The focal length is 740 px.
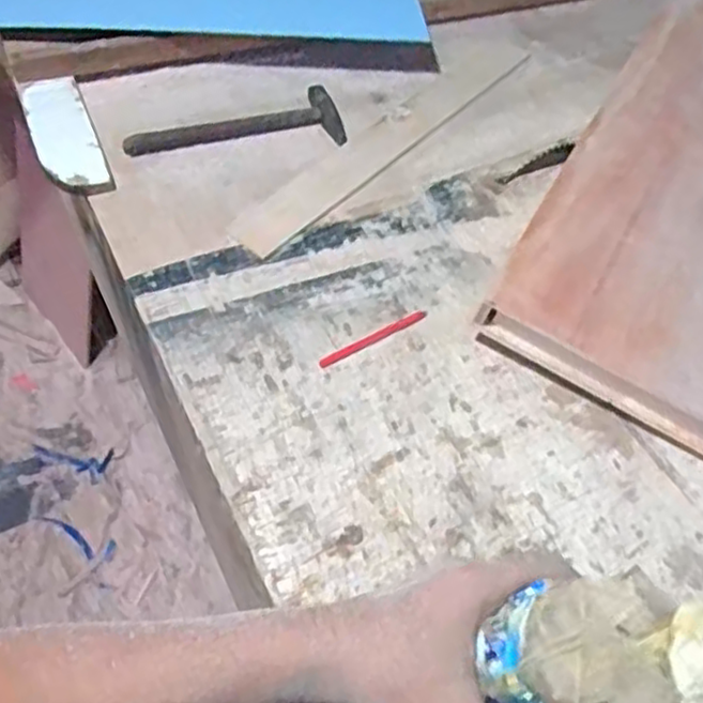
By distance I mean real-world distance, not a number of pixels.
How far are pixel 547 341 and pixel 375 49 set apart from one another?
505mm

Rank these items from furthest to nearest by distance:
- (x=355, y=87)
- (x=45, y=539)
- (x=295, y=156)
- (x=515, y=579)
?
(x=45, y=539), (x=355, y=87), (x=295, y=156), (x=515, y=579)

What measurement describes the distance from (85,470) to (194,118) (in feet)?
2.711

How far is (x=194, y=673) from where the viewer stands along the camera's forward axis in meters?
0.357

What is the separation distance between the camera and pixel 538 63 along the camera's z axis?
3.451 feet

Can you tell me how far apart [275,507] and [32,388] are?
1043 millimetres

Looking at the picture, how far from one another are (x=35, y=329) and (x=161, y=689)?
1.386 meters

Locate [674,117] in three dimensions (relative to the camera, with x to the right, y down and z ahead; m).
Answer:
(0.393, -0.288, 0.937)

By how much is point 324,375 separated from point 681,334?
0.355 m

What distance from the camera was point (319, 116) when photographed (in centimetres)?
94.1

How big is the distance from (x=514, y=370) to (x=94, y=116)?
578 millimetres

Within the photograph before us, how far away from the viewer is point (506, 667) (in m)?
0.363

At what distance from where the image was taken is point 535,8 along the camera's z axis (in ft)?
3.797

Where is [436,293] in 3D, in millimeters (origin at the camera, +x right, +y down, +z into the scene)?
(91, -65, 827)

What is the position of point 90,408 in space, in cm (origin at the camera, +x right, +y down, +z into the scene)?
(-54.4, 11.8, 150.2)

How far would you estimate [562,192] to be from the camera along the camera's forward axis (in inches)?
32.62

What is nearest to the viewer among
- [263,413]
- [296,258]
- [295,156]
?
[263,413]

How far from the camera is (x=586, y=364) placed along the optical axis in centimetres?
73.8

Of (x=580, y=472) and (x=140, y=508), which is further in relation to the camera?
(x=140, y=508)

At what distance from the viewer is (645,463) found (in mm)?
749

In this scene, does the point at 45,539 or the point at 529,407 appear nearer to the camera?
the point at 529,407

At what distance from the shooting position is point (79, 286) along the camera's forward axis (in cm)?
174.3
